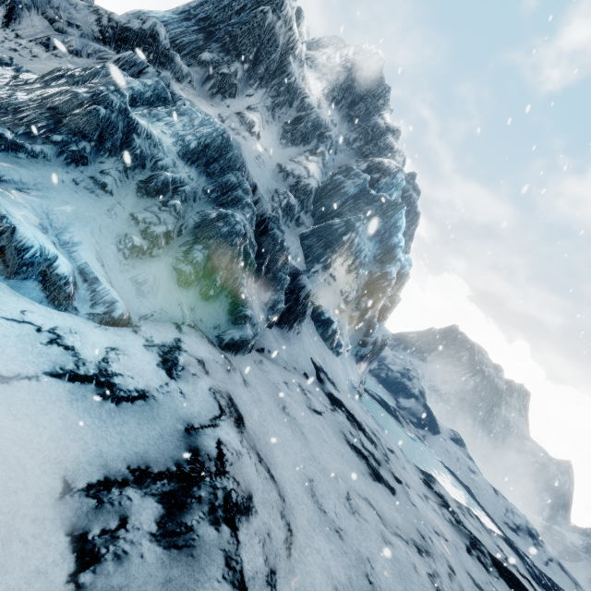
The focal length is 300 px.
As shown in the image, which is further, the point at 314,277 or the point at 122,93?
the point at 314,277

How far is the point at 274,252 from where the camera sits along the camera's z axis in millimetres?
12547

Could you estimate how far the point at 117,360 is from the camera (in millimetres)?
5023

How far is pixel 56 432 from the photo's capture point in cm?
360

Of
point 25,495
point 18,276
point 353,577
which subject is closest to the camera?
point 25,495

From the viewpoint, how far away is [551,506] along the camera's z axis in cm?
7481

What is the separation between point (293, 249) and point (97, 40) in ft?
47.8

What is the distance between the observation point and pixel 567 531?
234 ft

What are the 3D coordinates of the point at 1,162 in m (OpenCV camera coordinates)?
(-5.77, -2.62, 5.80)

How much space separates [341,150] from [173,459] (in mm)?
33695

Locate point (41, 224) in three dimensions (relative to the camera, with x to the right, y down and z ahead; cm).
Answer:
(-454, -126, 528)

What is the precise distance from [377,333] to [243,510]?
24581mm

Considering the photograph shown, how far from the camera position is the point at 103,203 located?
724 centimetres

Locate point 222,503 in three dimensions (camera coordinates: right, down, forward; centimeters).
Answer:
(-105, 298, 423)

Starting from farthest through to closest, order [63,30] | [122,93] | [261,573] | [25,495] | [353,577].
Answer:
[63,30] > [122,93] > [353,577] > [261,573] > [25,495]

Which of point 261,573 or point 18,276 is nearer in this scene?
point 261,573

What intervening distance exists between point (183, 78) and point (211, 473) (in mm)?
22990

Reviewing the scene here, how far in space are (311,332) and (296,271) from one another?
507 centimetres

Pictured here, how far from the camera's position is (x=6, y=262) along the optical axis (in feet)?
15.1

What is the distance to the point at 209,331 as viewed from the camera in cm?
867

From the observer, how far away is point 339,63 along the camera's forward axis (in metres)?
33.7

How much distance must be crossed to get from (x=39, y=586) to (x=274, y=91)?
98.1ft

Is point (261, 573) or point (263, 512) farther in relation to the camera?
point (263, 512)
